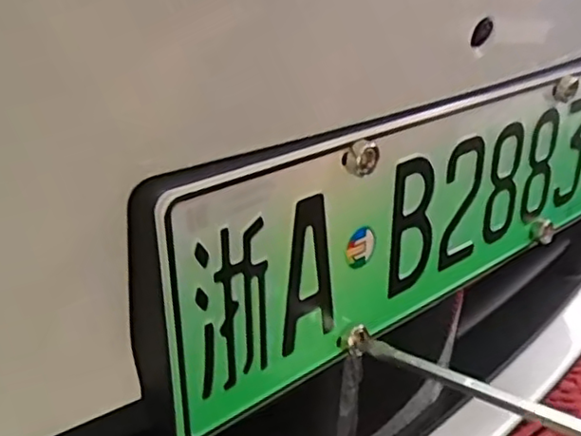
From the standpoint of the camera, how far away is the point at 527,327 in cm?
72.7

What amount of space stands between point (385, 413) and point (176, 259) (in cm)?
40.3

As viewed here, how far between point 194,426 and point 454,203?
0.223 metres

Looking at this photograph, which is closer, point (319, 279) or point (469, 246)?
point (319, 279)

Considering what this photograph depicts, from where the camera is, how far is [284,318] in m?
0.334

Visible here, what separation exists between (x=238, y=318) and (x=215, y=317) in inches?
0.63

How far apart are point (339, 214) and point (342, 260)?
3.1 centimetres

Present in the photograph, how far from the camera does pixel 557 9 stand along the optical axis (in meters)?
0.729

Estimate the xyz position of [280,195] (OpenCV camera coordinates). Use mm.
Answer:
(-5, -11, 305)

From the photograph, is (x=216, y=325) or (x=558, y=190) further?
(x=558, y=190)

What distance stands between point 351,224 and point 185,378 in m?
0.126

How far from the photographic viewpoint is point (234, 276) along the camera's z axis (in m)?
0.299

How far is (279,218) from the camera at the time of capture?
30.9cm

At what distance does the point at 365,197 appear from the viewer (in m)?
0.354

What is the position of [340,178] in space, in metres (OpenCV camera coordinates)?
(0.026, -0.021, 0.336)

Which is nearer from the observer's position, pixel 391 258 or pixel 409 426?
pixel 391 258

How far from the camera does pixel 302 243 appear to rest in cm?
32.7

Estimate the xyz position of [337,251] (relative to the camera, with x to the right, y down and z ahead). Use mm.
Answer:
(26, 19, 354)

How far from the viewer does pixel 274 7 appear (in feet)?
1.355

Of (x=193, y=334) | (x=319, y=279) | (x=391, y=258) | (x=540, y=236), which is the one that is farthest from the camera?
(x=540, y=236)

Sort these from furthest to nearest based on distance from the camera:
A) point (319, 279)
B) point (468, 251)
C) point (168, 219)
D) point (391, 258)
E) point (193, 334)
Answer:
1. point (468, 251)
2. point (391, 258)
3. point (319, 279)
4. point (193, 334)
5. point (168, 219)

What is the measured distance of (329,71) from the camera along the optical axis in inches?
19.74

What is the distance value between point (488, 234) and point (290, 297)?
19.8 cm
